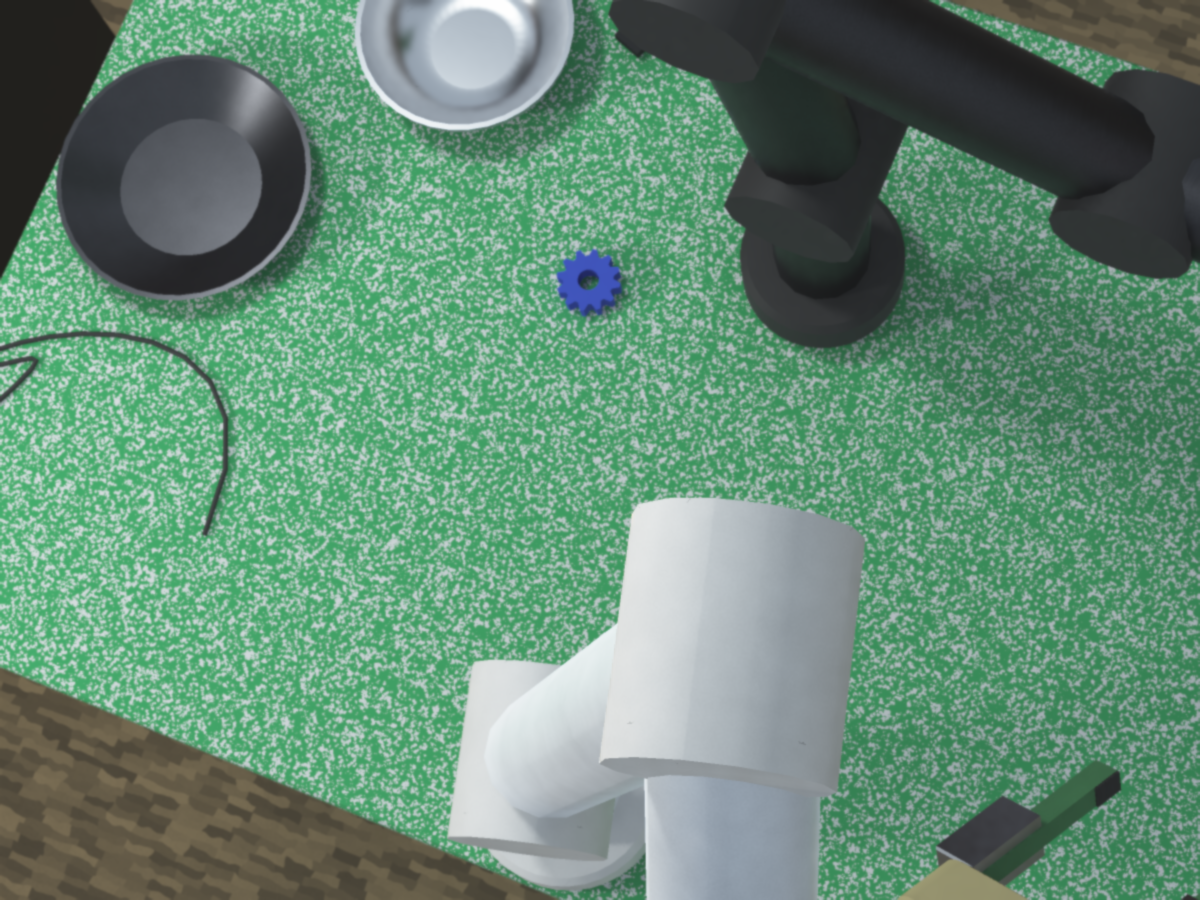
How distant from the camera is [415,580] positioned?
4.788ft

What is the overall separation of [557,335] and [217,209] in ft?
0.709

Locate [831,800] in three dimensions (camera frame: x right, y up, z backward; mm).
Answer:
(125, -190, -1407)

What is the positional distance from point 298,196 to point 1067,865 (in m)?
0.572

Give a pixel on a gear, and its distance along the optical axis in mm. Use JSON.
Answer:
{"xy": [582, 271], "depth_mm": 1482}

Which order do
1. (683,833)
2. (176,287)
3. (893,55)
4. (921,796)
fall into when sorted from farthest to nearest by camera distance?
(176,287) > (921,796) > (893,55) > (683,833)

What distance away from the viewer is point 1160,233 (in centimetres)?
120.7

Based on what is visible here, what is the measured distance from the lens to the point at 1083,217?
1.223 m

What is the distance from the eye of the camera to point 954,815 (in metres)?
1.398

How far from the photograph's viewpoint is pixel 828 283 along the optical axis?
1.413 meters

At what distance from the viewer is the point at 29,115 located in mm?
2223

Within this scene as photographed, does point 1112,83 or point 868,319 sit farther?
point 868,319

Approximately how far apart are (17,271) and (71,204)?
0.053 metres

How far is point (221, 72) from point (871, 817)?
572 mm

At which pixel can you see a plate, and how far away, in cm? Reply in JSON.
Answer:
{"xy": [183, 177], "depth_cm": 152.8}

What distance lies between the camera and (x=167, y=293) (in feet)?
4.898

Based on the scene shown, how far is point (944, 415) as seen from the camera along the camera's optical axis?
1.452 metres

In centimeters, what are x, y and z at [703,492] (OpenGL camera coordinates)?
(5.8, -2.4, -145.5)

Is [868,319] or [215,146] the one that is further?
[215,146]
